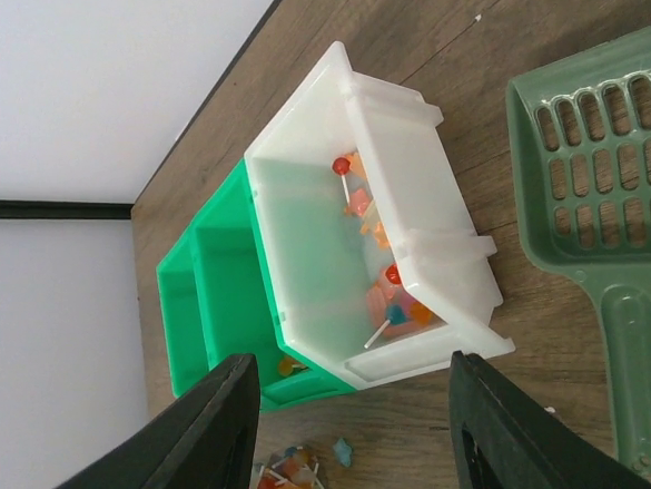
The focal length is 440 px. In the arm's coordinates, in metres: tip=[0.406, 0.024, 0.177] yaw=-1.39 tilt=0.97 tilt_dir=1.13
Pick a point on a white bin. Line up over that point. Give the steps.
White bin: at (334, 276)
Where the gripper would land: (603, 315)
Gap right in the picture: about -0.170 m
Gap up in the picture: about 0.010 m
Picture right, in the arm's axes = (cos(yaw), sin(yaw)) = (cos(-1.39), sin(-1.39)) = (0.180, -0.984)
Picture up, in the arm's axes = (-sin(yaw), cos(yaw)) = (0.984, 0.180)
Move = gap right * picture right + gap up * picture up = -0.170 * (0.180, -0.984) + 0.010 * (0.984, 0.180) = (-0.021, 0.169) m
Target = tip + move = (0.406, 0.024) + (-0.021, 0.169) = (0.385, 0.193) m
Length of the move = sqrt((-0.021)^2 + 0.169^2) = 0.170 m
Lined up before moving (within 0.02 m)? 0.170 >= 0.02, so no
